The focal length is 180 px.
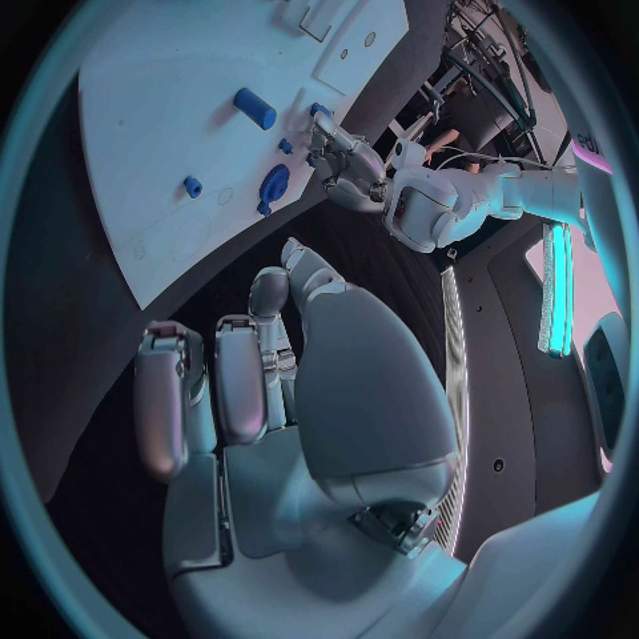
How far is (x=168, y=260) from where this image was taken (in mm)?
171

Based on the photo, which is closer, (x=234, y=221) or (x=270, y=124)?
(x=270, y=124)

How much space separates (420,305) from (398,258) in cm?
40.4

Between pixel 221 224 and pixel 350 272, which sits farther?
pixel 350 272

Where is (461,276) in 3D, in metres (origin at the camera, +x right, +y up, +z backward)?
(2.162, 0.505, -2.096)

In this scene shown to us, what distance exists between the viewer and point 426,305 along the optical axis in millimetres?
1630

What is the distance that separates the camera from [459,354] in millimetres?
1450

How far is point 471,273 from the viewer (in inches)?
76.74

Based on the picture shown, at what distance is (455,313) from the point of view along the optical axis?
180.3cm

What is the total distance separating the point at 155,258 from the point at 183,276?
87mm

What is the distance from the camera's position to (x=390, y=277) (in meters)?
1.321

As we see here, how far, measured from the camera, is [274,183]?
249 mm

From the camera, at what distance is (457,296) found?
1943 millimetres

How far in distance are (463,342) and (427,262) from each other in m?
1.072

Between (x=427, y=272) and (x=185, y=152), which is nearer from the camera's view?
(x=185, y=152)

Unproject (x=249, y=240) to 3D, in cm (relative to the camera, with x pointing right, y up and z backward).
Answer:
(-14.0, 13.7, -36.0)

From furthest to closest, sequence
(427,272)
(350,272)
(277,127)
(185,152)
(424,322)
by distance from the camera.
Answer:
(427,272) → (424,322) → (350,272) → (277,127) → (185,152)

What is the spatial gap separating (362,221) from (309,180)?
3.651ft

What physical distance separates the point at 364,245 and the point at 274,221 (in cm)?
96.6

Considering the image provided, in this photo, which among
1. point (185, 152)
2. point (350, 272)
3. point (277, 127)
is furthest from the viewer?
point (350, 272)

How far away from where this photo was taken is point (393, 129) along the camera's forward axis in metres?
1.136

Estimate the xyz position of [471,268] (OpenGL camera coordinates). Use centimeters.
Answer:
(232.4, 60.1, -200.6)

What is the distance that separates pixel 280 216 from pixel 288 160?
17.0 cm
